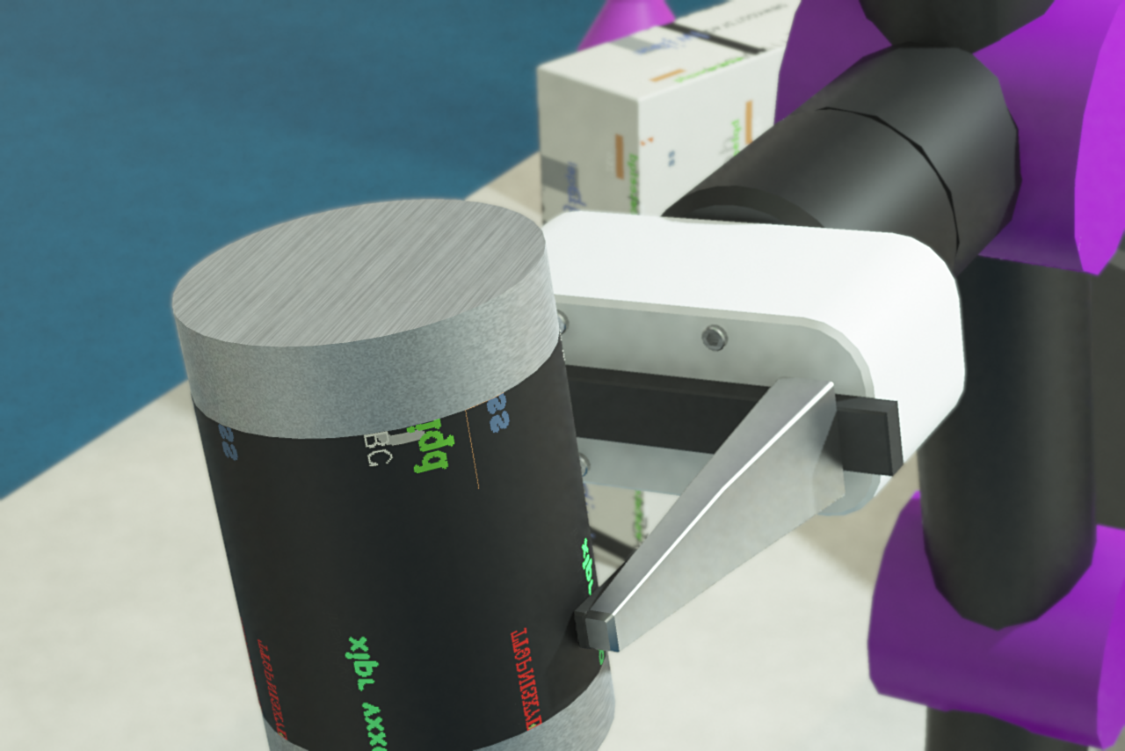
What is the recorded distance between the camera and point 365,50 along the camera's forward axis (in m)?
3.840

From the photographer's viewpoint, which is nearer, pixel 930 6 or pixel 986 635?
pixel 930 6

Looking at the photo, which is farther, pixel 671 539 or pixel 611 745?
pixel 611 745

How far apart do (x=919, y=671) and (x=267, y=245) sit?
0.414 metres

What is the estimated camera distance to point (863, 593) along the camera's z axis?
1038 mm

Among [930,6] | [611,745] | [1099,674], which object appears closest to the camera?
[930,6]

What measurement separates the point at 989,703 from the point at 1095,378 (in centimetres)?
21.2

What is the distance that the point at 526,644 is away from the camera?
391 millimetres

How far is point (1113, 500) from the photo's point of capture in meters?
0.948

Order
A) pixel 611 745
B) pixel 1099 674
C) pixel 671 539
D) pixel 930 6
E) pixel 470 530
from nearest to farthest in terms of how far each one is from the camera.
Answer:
pixel 470 530, pixel 671 539, pixel 930 6, pixel 1099 674, pixel 611 745

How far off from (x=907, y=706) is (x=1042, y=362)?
0.307 meters

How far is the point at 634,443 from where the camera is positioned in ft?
1.551

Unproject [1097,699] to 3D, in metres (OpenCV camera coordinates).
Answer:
(0.159, 0.096, 0.744)

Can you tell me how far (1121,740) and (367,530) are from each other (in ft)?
2.041

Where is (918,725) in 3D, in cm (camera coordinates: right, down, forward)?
(13.6, 13.3, 95.0)

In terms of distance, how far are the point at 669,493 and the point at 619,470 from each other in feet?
0.036

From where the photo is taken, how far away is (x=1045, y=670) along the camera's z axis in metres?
0.749

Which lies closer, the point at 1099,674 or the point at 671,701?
the point at 1099,674

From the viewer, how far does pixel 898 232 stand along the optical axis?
20.04 inches

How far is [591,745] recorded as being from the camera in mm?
408

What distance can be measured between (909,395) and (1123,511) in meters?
0.506

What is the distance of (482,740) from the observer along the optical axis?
39.2 centimetres

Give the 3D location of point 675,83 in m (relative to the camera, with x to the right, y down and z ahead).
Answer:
(0.044, -0.114, 0.973)
